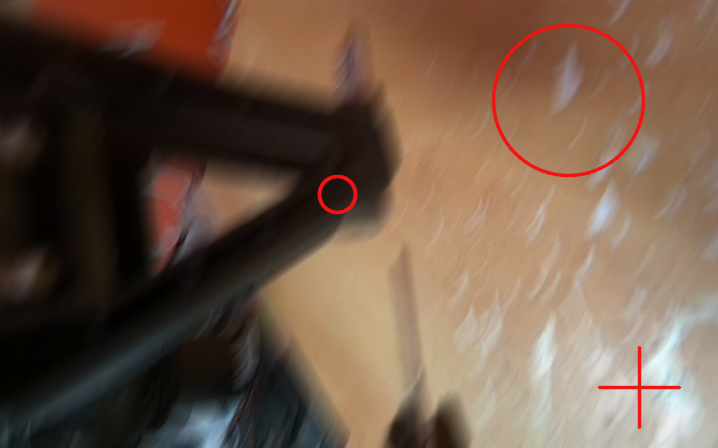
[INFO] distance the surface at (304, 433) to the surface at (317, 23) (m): 0.29
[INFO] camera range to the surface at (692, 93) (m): 0.14
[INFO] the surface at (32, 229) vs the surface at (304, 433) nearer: surface at (32, 229)
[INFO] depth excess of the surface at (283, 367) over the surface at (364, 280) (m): 0.09
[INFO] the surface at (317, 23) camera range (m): 0.38
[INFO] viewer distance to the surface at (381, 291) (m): 0.28
